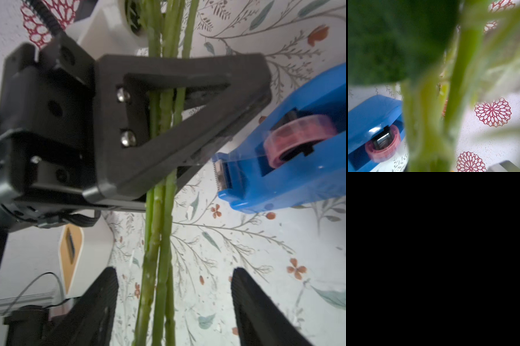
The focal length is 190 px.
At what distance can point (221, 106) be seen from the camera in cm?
8.0

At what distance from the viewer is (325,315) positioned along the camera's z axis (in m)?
0.125

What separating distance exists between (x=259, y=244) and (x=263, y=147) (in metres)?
0.082

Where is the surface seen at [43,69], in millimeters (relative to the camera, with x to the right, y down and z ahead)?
(-55, -41, 82)

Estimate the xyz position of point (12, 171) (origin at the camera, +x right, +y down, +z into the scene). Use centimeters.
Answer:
(-5.6, 0.0, 6.8)

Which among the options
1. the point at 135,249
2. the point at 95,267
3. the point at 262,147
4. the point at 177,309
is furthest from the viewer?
the point at 95,267

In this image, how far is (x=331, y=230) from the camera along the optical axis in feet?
0.427

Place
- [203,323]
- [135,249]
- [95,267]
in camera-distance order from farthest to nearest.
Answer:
[95,267]
[135,249]
[203,323]

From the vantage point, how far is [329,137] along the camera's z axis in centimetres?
10.1

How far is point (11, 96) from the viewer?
7.7 centimetres

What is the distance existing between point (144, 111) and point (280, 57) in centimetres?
16.0

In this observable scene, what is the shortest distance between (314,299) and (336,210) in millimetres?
57

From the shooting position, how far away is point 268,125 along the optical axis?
0.131 metres

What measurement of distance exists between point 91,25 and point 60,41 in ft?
0.167

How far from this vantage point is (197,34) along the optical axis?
29.7 cm

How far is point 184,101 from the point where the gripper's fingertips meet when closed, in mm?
84

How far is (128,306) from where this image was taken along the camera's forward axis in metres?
0.308

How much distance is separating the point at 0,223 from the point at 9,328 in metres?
0.318

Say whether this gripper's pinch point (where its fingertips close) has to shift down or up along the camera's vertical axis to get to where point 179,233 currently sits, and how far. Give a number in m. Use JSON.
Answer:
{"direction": "down", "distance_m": 0.022}

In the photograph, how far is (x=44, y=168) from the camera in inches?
3.01

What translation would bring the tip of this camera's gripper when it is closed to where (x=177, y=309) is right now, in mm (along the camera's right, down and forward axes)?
(4, 98, 130)

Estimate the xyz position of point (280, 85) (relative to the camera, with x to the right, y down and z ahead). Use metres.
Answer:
(0.100, -0.075, 0.176)

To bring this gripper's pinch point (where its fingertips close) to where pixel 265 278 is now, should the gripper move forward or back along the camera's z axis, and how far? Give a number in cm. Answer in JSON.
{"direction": "forward", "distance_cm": 6.2}

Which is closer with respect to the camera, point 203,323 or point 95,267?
point 203,323

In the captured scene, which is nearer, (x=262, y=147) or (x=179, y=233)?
(x=262, y=147)

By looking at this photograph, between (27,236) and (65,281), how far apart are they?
0.305 m

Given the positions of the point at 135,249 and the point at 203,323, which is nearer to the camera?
the point at 203,323
